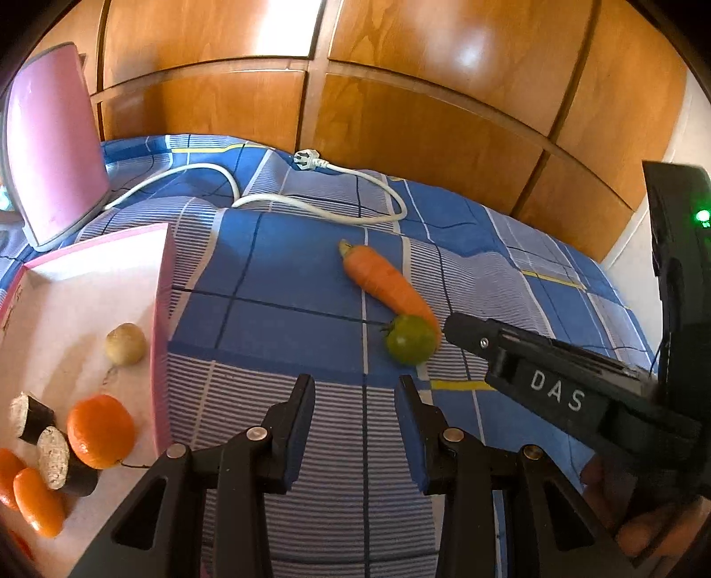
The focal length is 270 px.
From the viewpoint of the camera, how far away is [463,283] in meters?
0.25

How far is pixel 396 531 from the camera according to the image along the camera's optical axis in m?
0.11

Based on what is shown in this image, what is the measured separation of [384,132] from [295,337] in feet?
1.05

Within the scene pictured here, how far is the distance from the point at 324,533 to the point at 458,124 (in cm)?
46.8

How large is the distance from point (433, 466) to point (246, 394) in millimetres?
112

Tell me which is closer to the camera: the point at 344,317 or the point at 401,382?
the point at 401,382

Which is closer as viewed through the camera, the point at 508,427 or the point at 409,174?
the point at 508,427

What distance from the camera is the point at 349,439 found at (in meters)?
0.14

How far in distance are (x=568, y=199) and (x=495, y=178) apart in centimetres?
18.6

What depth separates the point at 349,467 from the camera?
12.8 centimetres

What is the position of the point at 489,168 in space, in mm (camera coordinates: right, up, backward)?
(223, 230, -362)

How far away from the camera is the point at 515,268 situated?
290 mm

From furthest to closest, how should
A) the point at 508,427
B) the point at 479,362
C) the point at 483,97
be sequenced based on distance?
1. the point at 483,97
2. the point at 479,362
3. the point at 508,427

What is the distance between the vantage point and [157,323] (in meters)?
0.13

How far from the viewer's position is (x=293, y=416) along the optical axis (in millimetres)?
88

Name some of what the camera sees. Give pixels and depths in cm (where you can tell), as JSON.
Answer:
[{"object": "green tomato", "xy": [409, 340], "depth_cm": 16.6}, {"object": "pink tray", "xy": [160, 311], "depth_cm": 13.4}, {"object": "pink kettle", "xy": [48, 147]}, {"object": "orange carrot", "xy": [386, 282], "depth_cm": 19.9}]

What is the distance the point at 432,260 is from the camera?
0.25m

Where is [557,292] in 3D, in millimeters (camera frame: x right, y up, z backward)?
(273, 23, -291)
